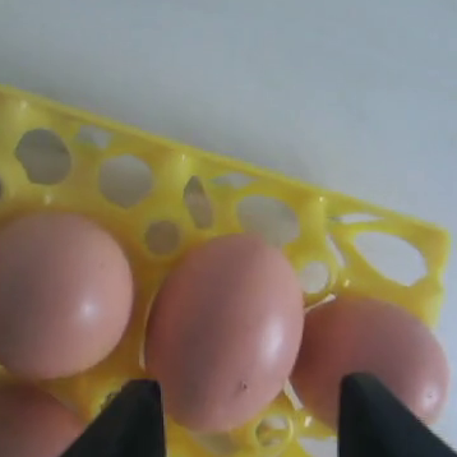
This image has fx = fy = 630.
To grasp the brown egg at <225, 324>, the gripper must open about 4 centimetres.
